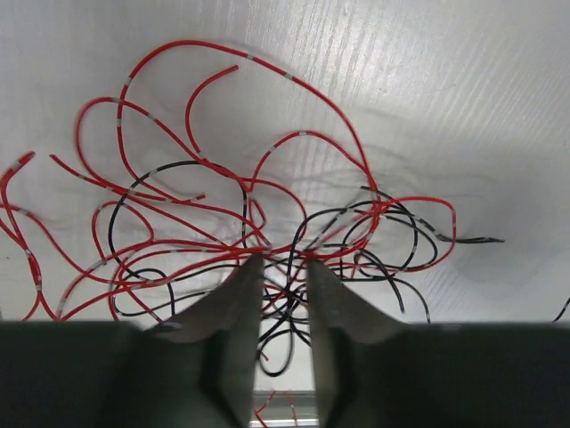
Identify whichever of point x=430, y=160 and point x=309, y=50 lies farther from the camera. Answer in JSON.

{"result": "point x=430, y=160"}

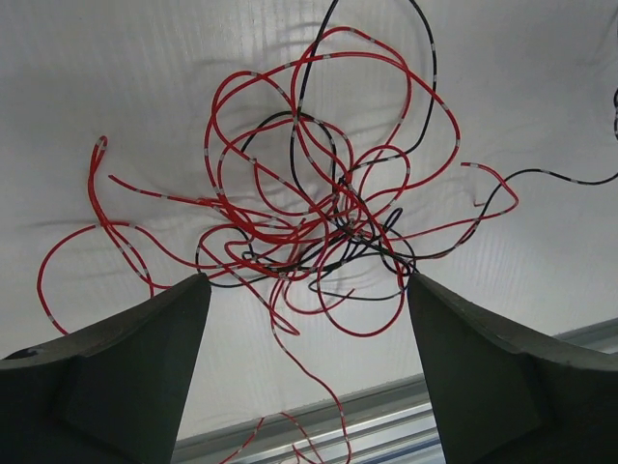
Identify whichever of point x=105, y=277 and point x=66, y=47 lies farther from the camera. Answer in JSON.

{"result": "point x=105, y=277"}

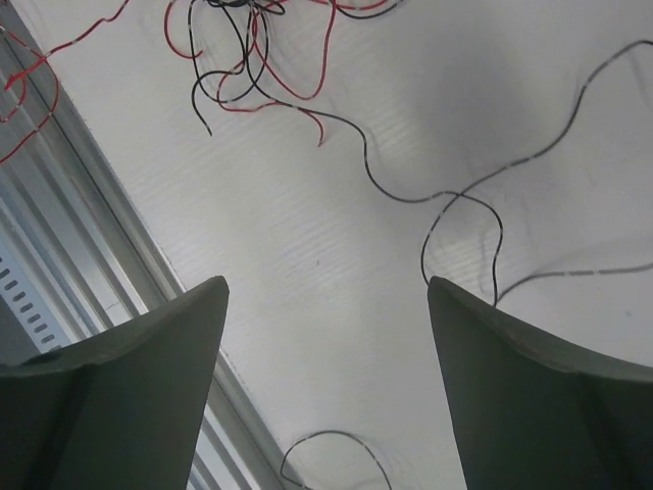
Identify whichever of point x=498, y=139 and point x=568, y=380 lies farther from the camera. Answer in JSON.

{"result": "point x=498, y=139"}

